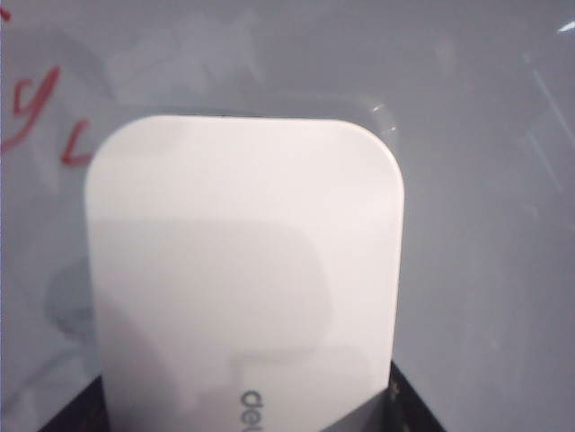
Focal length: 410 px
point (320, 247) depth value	9 cm
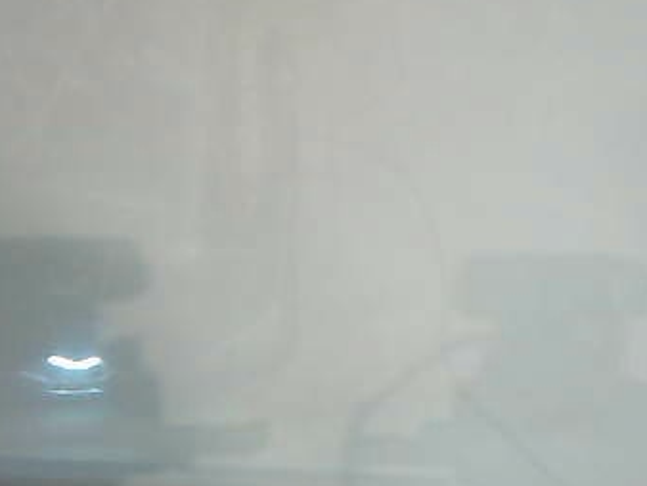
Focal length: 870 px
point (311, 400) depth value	44 cm
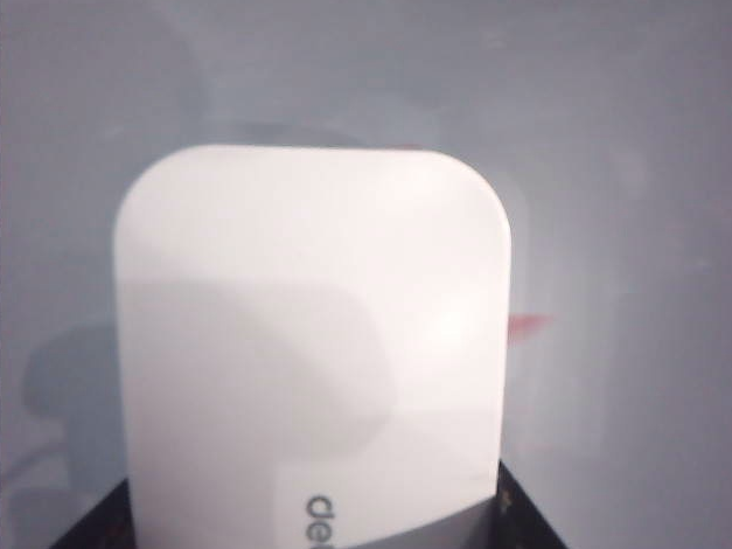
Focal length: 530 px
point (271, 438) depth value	9 cm
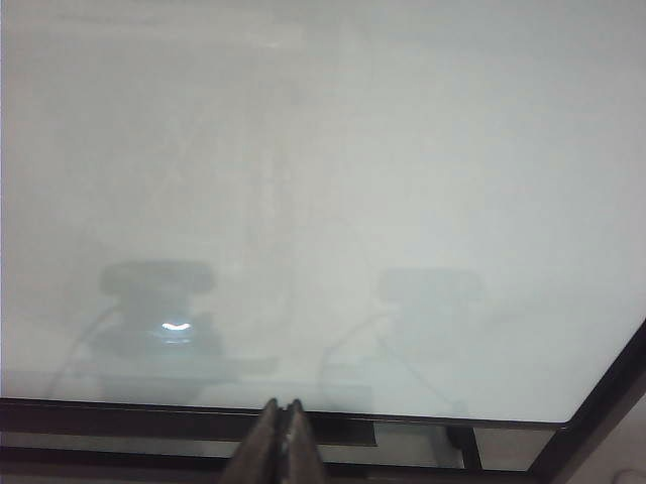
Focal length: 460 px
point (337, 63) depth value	28 cm
